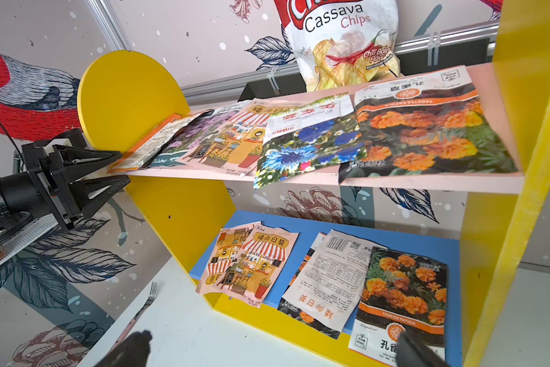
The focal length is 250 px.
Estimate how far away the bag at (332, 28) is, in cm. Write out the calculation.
True span ~ 16.2 cm
Edge pixels: (287, 35), (397, 20)
Apparent span = sqrt((397 - 287)**2 + (35 - 20)**2) = 111 px
Distance = focal length * true span / apparent span = 250 * 16.2 / 111 = 36.5 cm
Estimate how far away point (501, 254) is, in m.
0.19
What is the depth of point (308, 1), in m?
0.37
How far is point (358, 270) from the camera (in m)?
0.43
